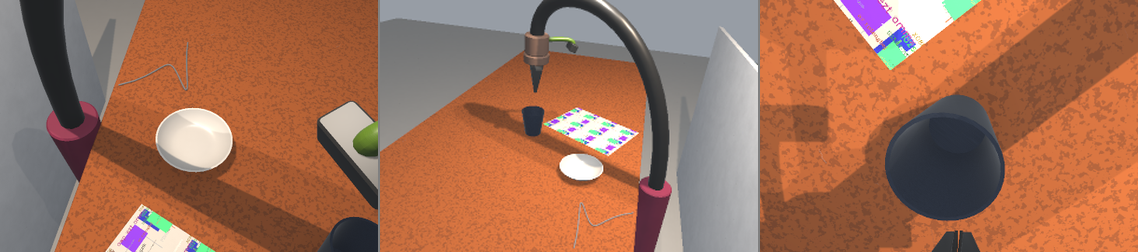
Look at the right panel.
How far must the jaws travel forward to reach the level of the cup @ [946, 161]? Answer in a sentence. -> The fingertips would draw even with the cup @ [946, 161] after a forward move of 0.148 m.
Is the cup @ [946, 161] to your left, gripper-wise? True or false? -> True
